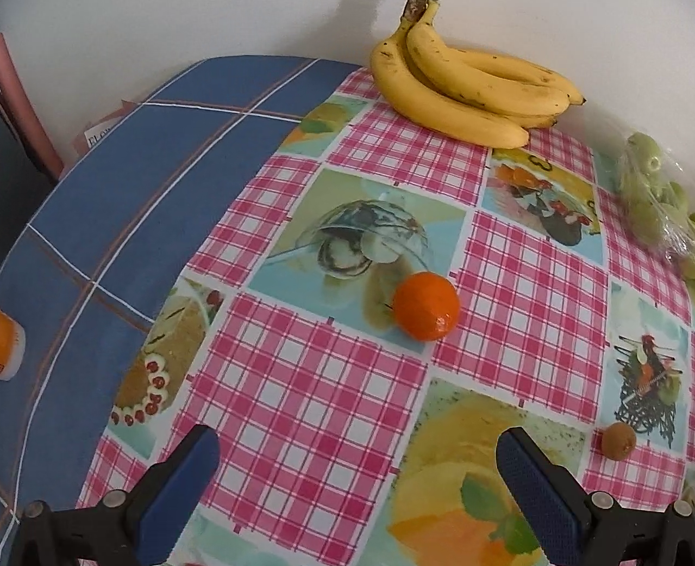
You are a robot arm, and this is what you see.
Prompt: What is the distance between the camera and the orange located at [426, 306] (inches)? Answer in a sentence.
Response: Its depth is about 6.7 inches.

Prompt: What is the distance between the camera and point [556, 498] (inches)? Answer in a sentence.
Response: Its depth is about 2.3 inches.

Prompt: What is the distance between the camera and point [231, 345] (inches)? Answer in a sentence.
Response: Its depth is about 7.5 inches.

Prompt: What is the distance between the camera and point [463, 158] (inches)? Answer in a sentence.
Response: Its depth is about 10.8 inches.

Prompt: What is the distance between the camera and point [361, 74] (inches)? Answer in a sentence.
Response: Its depth is about 13.9 inches.

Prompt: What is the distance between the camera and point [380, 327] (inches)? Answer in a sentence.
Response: Its depth is about 7.7 inches.

